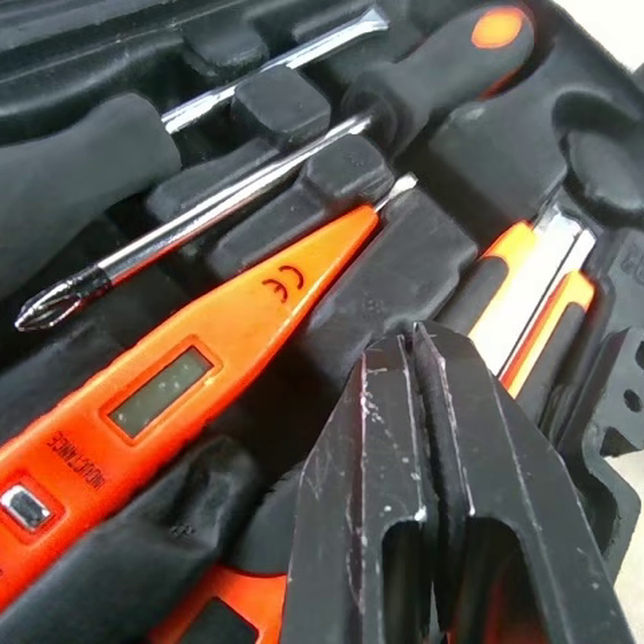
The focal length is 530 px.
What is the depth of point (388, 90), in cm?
12.9
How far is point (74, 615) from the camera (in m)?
0.067
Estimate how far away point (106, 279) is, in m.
0.092
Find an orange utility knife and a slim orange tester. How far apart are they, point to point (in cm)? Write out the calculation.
Orange utility knife: pixel (530, 303), depth ≈ 12.3 cm
Slim orange tester: pixel (203, 368), depth ≈ 8.8 cm
Difference across the image ≈ 6.6 cm
Depth difference = 12.3 - 8.8 = 3.5 cm
Distance = √(difference across the image² + depth difference²) = √(6.6² + 3.5²) = 7.5 cm
